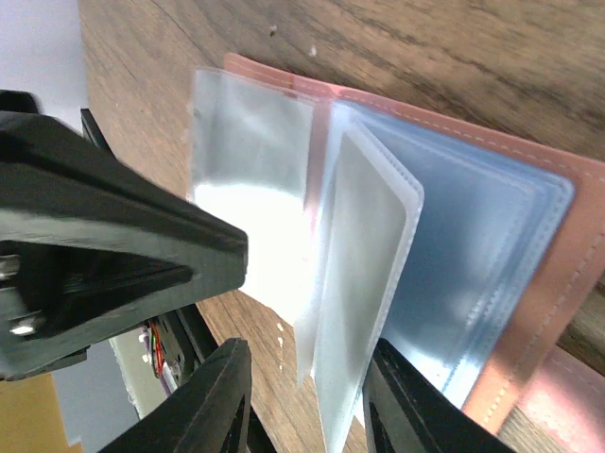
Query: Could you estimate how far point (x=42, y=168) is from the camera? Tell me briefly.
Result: From where the picture was taken, point (x=42, y=168) is about 3.9 inches away.
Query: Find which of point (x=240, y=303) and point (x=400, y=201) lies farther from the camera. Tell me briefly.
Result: Seen from the camera, of point (x=240, y=303) and point (x=400, y=201) the further one is point (x=240, y=303).
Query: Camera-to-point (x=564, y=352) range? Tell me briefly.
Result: The estimated depth of point (x=564, y=352) from the camera is 3.3 inches.
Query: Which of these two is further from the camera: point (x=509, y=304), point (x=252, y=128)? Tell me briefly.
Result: Of point (x=509, y=304) and point (x=252, y=128), the one sitting further away is point (x=252, y=128).
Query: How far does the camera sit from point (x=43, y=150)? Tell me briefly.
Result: The depth of point (x=43, y=150) is 4.0 inches.
